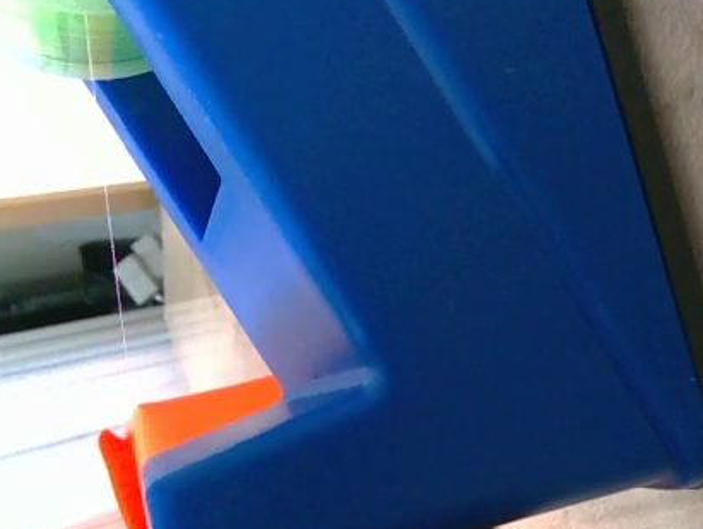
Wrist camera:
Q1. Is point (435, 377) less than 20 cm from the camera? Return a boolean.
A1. True

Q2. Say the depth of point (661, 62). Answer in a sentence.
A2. It's about 8.1 cm away.

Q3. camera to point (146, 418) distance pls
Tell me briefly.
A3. About 24.3 cm from the camera.

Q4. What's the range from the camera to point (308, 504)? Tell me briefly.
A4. Depth: 6.5 cm.

